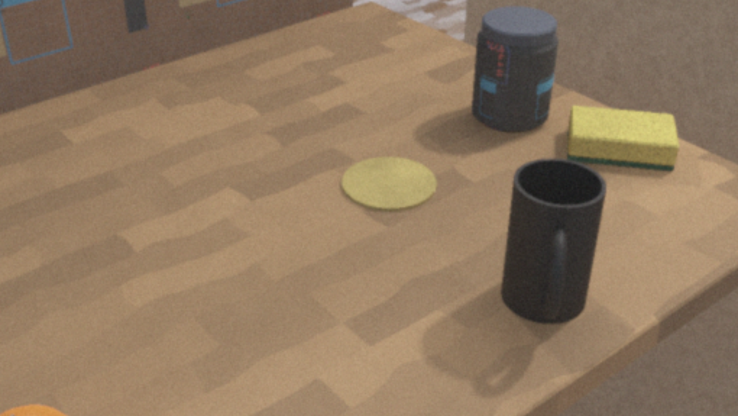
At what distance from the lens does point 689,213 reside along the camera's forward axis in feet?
2.617

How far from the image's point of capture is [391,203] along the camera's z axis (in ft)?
2.627

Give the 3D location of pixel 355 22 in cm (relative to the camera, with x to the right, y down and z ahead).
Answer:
(-1.8, -24.8, 116.0)

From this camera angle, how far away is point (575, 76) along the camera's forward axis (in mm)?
1254

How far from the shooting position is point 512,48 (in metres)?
0.863

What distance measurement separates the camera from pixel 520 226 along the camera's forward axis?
0.643m

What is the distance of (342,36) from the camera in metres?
1.121

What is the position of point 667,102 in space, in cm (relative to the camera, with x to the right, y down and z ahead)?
(38.8, -13.8, 114.9)

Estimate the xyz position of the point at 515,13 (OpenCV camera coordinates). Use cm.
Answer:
(15.0, -19.9, 89.6)

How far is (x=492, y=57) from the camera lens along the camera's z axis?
0.874 m

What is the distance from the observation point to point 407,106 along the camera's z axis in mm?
965

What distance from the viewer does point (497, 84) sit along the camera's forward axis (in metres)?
0.886

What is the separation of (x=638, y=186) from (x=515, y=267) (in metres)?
0.233
